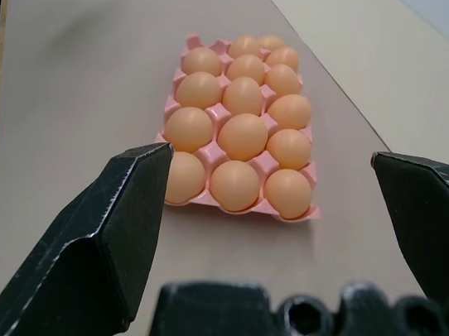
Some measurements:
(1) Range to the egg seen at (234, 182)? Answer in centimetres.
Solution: 24.1
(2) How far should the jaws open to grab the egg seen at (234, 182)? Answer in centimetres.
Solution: 3.6
